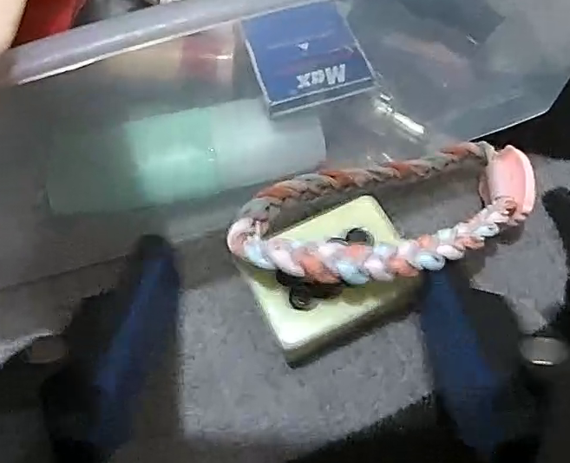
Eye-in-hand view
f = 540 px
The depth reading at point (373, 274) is 10.4 cm.
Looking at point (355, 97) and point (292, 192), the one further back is point (292, 192).
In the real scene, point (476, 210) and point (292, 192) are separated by 5.2 cm, point to point.
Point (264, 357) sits 12.0 cm from the camera.
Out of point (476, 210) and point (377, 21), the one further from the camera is point (476, 210).
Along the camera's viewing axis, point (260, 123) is 9.4 cm out.
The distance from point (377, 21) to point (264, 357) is 7.7 cm.
